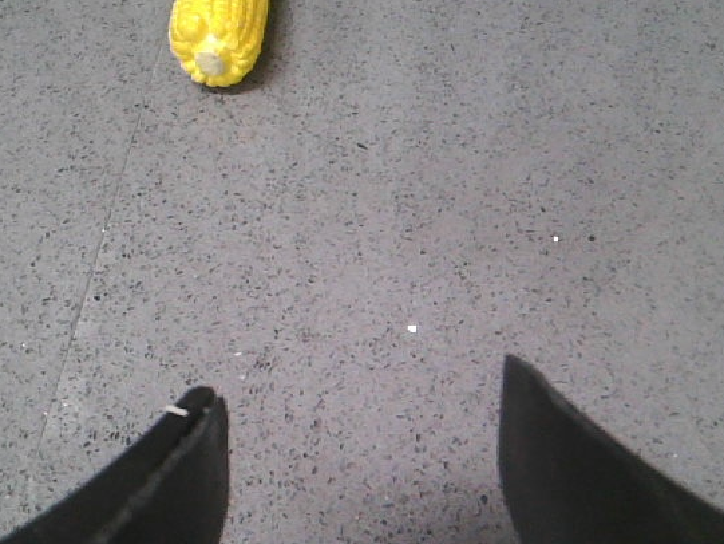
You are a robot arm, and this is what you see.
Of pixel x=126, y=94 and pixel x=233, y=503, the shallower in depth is pixel x=233, y=503.
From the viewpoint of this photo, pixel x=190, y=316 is 294 mm away.
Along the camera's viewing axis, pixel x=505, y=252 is 316 mm out.
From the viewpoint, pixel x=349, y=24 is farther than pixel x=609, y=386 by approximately 124 mm.
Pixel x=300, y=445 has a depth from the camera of 265 mm.
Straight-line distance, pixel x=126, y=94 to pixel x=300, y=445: 224 mm.
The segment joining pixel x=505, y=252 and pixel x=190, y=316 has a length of 150 mm.
